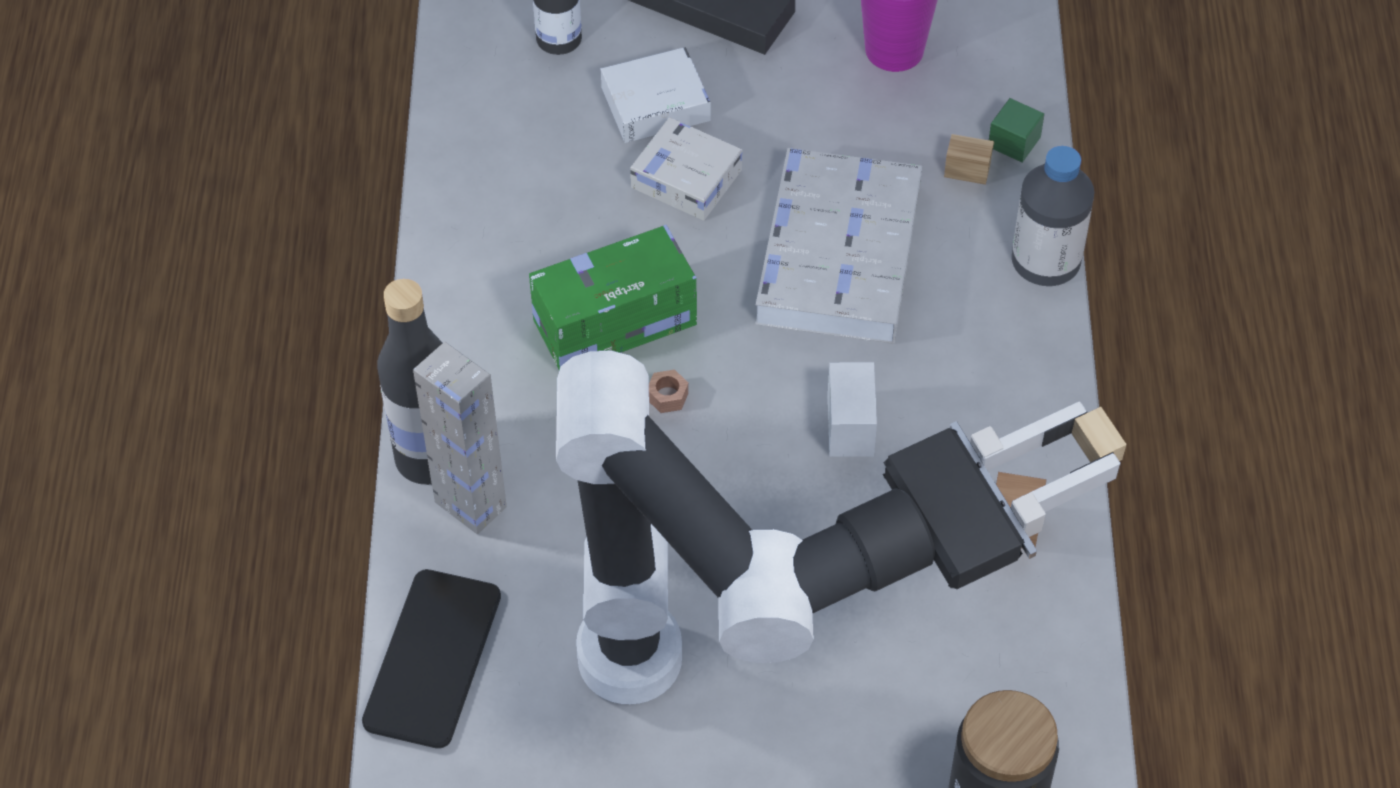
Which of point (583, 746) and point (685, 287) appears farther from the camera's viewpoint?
point (685, 287)

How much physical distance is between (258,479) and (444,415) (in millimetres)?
1127

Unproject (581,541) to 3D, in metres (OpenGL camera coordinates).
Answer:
(-0.100, -0.124, -2.192)

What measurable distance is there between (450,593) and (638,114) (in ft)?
1.72

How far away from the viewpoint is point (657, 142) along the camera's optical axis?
2402 mm

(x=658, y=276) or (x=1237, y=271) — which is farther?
(x=1237, y=271)

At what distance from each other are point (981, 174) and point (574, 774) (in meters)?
0.70

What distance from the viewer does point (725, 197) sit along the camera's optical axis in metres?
2.40

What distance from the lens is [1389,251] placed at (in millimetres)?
3337

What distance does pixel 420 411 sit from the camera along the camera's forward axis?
210.1 centimetres

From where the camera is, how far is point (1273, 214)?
3372 millimetres

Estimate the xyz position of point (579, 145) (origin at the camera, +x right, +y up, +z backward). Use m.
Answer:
(-0.113, 0.233, -2.440)

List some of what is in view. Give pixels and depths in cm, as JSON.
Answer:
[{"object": "block", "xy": [1097, 435], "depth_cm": 185.7}, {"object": "box", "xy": [655, 93], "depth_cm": 243.9}]

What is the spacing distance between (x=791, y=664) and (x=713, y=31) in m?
0.69

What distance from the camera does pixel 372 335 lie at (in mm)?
3268

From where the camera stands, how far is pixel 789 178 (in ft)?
7.80

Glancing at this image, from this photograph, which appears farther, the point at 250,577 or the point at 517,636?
the point at 250,577

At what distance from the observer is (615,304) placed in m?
2.25
